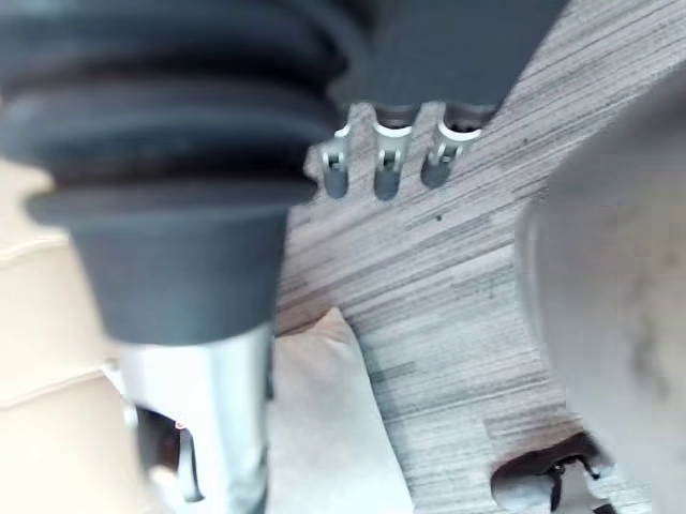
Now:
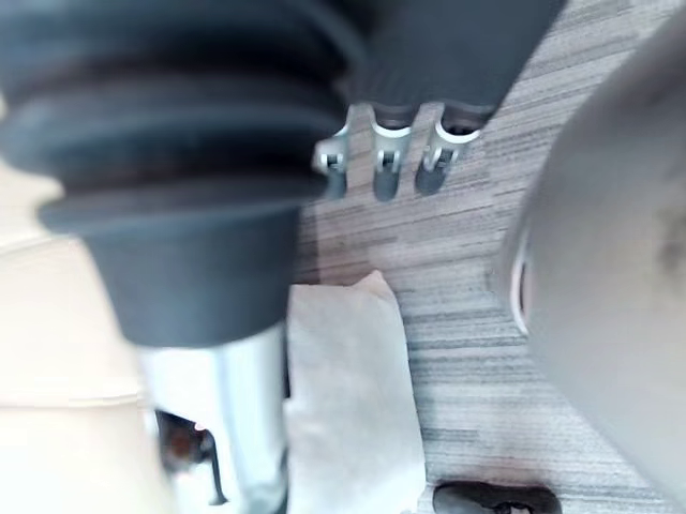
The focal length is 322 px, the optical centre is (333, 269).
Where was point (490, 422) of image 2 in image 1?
[417, 348]
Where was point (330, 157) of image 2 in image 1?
on the gripper
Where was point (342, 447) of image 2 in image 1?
hidden
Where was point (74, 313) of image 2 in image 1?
[21, 326]
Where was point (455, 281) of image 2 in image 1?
[362, 238]
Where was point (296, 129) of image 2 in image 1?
on the gripper
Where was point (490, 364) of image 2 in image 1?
[405, 299]
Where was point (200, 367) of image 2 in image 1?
on the gripper
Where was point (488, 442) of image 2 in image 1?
[420, 366]
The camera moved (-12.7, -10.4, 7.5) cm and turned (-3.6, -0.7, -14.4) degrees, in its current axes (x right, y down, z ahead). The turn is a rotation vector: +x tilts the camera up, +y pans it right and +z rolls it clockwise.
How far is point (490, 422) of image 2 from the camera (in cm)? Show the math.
In image 1: (417, 348)
Lens distortion: small
Corrected for the turn = (417, 348) rotated by (3.6, 0.7, 14.4) degrees = (400, 346)
Disparity in x = 400 - 490 = -90 px
Pixels from centre = 400 - 333 = 67 px
Depth = (focal length × move right - pixels from centre × move ahead) / disparity = (322 × (-12.7) - 67 × 7.5) / (-90) = (-4089.4 - 502.5) / (-90) = -4591.9 / (-90) = 51.0 cm
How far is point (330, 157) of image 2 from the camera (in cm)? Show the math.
In image 1: it moves with the camera, so can't triangulate
Depth ≈ 13.8 cm
